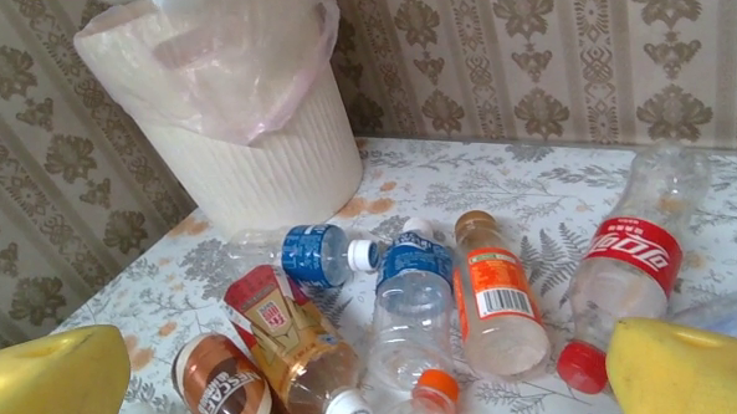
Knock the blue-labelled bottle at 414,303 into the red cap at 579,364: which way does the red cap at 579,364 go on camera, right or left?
right

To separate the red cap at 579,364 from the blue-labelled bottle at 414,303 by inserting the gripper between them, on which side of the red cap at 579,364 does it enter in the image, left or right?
left

